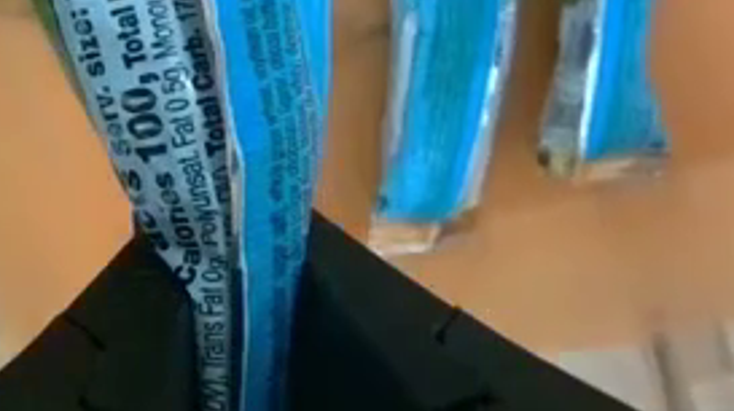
> Pixel <471, 304> nearer to the lens than pixel <299, 63>? Return a boolean.
false
> Pixel <141, 334> nearer to the lens than pixel <638, 248>? Return a boolean.
true
> Pixel <73, 406> nearer to the lens than pixel <149, 210>? Return a boolean.
true
> For the log: distance between pixel <471, 304> and pixel <168, 390>? (Unit: inches)
9.7
> what is distance of pixel <168, 390> to the camera
(Unit: inches)
2.5
> How far is pixel <299, 63> from pixel <638, 248>? (Unit: inches)
9.2
